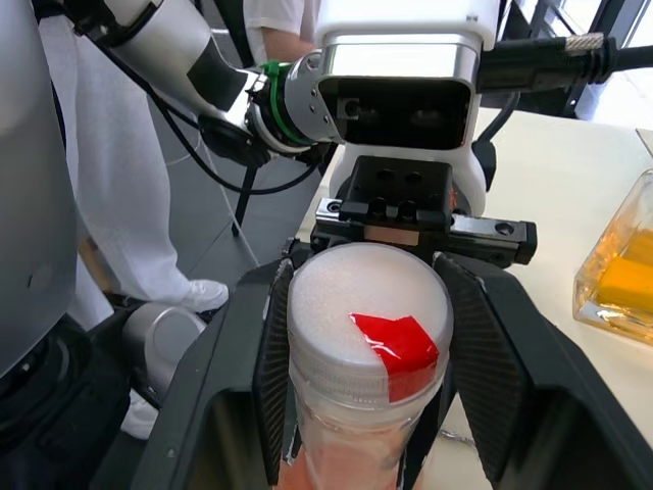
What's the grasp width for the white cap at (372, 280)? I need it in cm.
3.4 centimetres
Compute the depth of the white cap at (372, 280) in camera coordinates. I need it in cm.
9.2 centimetres
